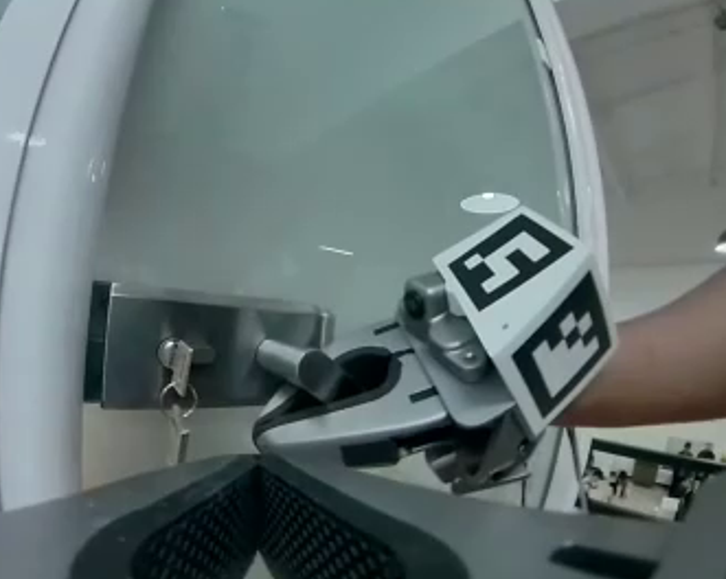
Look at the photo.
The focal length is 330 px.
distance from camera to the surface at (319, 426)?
16.3 centimetres
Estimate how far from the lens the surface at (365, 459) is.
16.2 centimetres
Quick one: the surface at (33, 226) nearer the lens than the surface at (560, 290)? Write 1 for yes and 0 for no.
1
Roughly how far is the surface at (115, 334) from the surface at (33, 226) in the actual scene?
7.4 centimetres
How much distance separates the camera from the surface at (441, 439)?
16.4 centimetres
